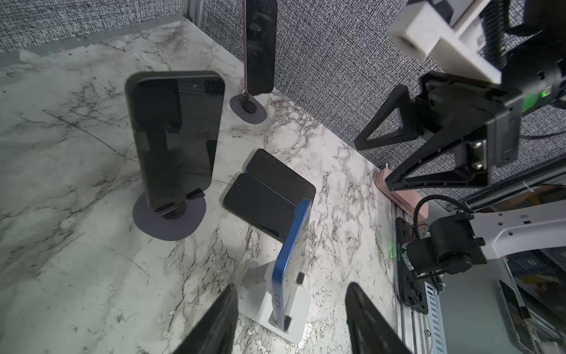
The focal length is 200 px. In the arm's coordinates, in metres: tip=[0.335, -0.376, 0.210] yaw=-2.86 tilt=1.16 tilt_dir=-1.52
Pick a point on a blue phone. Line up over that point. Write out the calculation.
Blue phone: pixel (290, 245)
Spot straight below the gripper: (211, 322)
Error right in the picture ≈ 0.015 m
Error up in the picture ≈ 0.034 m
Picture right, in the arm's axes = (cos(yaw), sin(yaw)) = (cos(-2.86), sin(-2.86)) = (-0.961, -0.278)
Picture up, in the arm's axes = (-sin(yaw), cos(yaw)) = (0.278, -0.961)
Move = error right · picture right + error up · picture up = 0.015 · (-0.961, -0.278) + 0.034 · (0.278, -0.961) = (-0.005, -0.037) m
Goal = tip + move = (0.335, -0.376) + (-0.005, -0.037) = (0.330, -0.413) m
Distance to move = √((-0.005)² + (-0.037)²) = 0.037 m
Lined up to begin with (within 0.02 m)? 0.037 ≥ 0.02, so no
